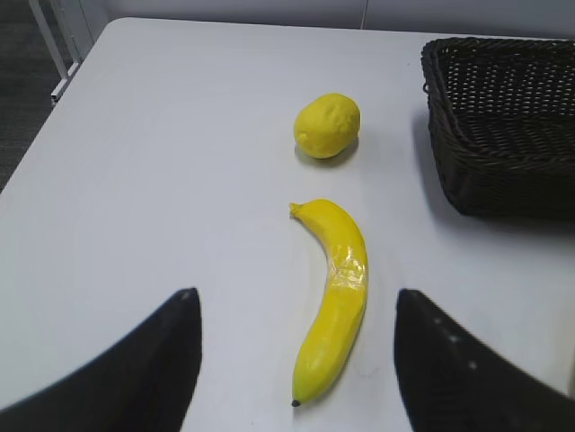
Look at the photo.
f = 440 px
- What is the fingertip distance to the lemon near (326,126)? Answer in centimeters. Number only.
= 33.9
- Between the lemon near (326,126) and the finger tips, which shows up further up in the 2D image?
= the lemon near (326,126)
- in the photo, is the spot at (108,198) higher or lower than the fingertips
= higher
